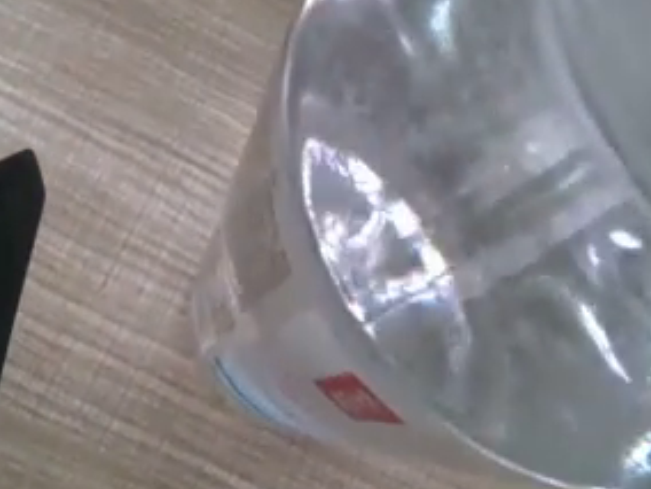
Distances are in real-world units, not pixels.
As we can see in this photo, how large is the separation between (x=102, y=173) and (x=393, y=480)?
11.9 cm

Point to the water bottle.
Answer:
(505, 258)

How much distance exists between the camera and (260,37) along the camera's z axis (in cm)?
22.7

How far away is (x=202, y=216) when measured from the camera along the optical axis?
0.213m

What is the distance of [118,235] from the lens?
0.207m

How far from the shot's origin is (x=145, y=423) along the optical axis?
0.652 ft

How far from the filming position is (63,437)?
0.193 m

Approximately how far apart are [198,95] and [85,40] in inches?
1.47

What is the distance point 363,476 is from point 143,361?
6.8cm

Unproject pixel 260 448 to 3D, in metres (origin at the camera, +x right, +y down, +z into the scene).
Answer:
(-0.018, 0.055, 0.204)

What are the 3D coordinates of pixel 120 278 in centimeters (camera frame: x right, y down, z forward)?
(-5.8, 1.0, 20.5)

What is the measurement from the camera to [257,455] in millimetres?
203

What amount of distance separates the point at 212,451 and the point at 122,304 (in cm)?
4.7

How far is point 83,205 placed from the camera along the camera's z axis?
0.678ft

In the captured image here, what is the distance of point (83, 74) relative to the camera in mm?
213
